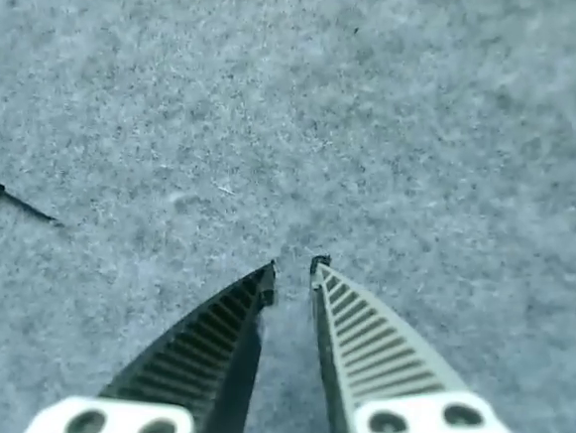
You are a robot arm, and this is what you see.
Of pixel (x=358, y=410) and pixel (x=360, y=200), which sits deeper in the scene?
Answer:
Pixel (x=360, y=200).
Is it pixel (x=460, y=351) or pixel (x=59, y=356) that's closer to the camera?
Answer:
Pixel (x=460, y=351).
Give the depth of pixel (x=99, y=385) relative to the camera.
Answer:
Approximately 0.154 m.
Give me the range from the camera to pixel (x=366, y=106).
Answer:
Approximately 0.135 m.
In this picture, how far from the camera is pixel (x=152, y=304)?
Answer:
Approximately 0.150 m.
